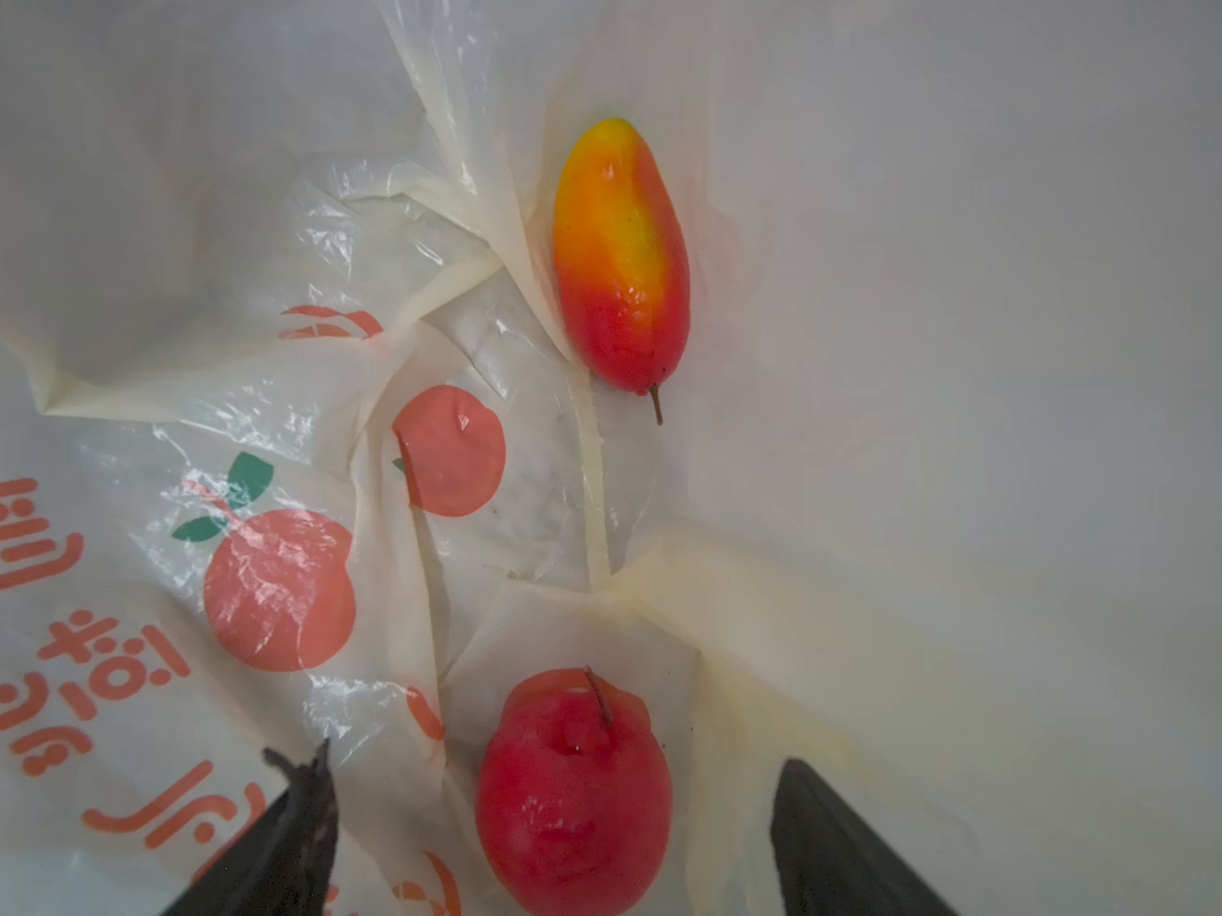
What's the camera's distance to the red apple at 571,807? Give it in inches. Estimated at 6.4in.
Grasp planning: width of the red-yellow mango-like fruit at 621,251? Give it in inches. I'd estimate 1.9in.
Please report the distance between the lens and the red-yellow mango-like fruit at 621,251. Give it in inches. 7.3in or so.
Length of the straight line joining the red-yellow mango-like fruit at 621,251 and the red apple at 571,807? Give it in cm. I'd say 16.7cm.
